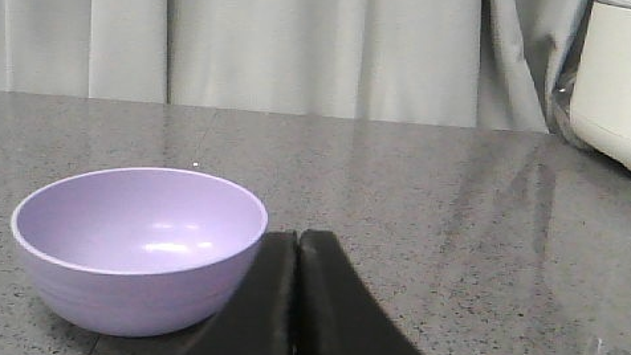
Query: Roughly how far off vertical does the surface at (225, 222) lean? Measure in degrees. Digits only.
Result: 17
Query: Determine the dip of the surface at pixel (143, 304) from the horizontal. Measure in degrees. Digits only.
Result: 72
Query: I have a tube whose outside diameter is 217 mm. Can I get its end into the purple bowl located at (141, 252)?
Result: no
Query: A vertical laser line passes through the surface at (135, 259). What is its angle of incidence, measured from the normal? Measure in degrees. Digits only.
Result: 24
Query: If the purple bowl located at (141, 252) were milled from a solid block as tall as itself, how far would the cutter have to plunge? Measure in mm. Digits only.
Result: 46
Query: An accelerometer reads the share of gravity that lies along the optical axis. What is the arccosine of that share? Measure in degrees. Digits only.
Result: 70
